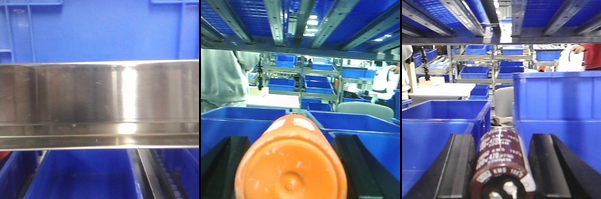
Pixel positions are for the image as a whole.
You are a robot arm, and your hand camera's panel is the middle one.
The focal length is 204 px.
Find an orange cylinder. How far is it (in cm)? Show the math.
Pixel: (290, 165)
Endpoints: (243, 156), (338, 156)
Apparent size = 338 - 243 = 95 px
Physical size ~ 4.4 cm
Depth = focal length * physical size / apparent size = 204 * 4.4 / 95 = 9.4 cm
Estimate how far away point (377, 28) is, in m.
0.623
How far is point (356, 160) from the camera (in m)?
0.098
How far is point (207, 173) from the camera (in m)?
0.087
